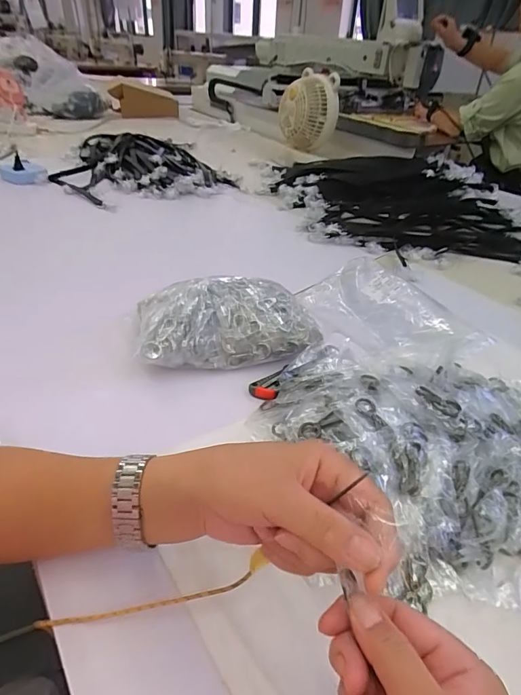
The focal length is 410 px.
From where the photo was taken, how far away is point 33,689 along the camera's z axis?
400 mm

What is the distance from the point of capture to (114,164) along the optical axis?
1250 millimetres

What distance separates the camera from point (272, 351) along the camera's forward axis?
0.549m

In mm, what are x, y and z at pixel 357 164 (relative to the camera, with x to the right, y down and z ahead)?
(279, -528, 1197)

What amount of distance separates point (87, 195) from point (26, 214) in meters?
0.229

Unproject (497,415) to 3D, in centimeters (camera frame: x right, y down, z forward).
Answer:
(26.4, 7.5, 46.2)

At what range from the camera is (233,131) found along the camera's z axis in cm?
191.4

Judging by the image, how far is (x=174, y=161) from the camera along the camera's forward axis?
4.096 ft

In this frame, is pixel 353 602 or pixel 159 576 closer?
pixel 353 602

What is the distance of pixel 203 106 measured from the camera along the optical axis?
2.103 meters

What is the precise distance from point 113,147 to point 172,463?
4.301 feet

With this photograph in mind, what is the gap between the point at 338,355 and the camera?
534 millimetres

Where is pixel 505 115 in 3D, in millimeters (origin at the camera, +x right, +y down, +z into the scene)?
(756, -716, 1281)

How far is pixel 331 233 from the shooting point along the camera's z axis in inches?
36.62

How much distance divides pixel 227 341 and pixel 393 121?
1.465 meters

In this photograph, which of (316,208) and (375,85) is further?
(375,85)

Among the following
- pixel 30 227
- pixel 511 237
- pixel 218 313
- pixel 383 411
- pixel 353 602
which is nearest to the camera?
pixel 353 602

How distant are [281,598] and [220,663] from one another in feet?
0.191

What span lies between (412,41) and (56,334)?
1.691m

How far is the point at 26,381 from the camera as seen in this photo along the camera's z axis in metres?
1.400

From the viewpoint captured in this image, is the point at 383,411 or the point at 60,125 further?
the point at 60,125

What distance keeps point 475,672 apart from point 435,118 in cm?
170.5

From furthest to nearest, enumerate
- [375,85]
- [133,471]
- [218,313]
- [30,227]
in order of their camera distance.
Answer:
1. [375,85]
2. [30,227]
3. [218,313]
4. [133,471]
